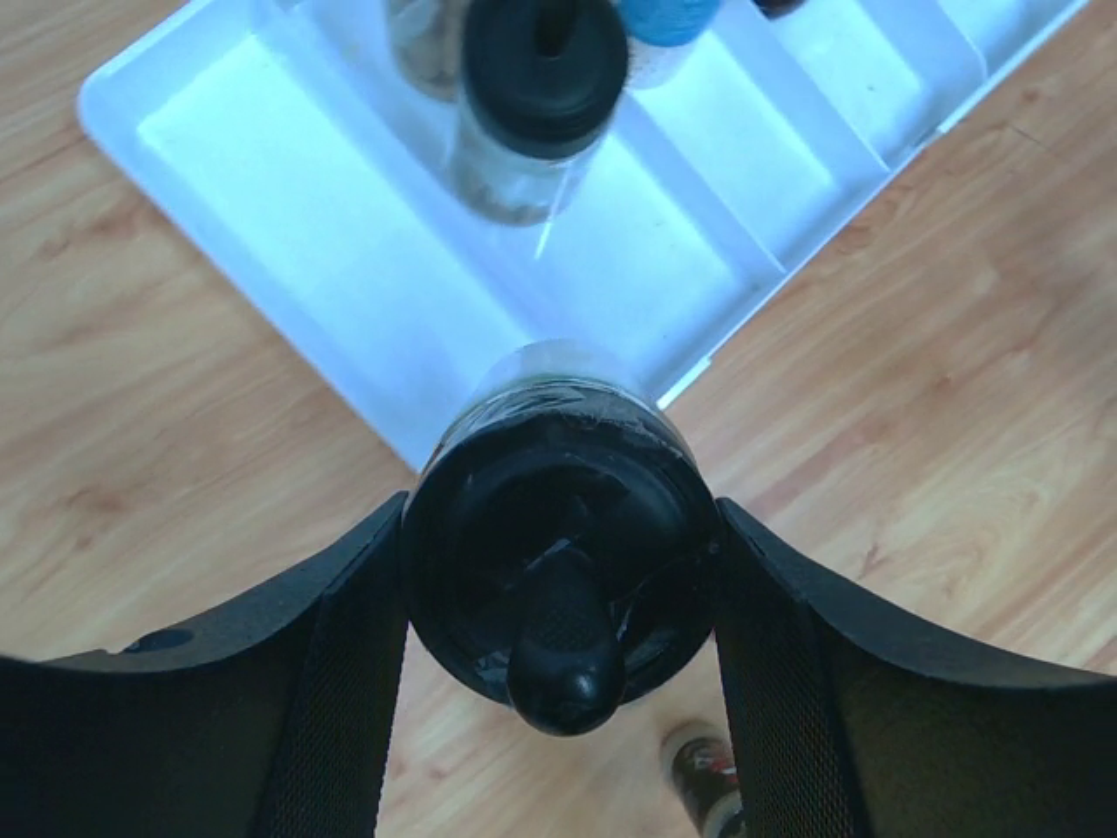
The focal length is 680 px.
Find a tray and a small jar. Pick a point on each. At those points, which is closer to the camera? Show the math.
Tray: at (266, 121), depth ≈ 32.9 cm
Small jar: at (545, 61), depth ≈ 23.8 cm
Depths: 23.8 < 32.9
Answer: small jar
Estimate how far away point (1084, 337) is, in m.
0.407
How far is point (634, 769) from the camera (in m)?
0.359
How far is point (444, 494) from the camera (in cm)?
12.2
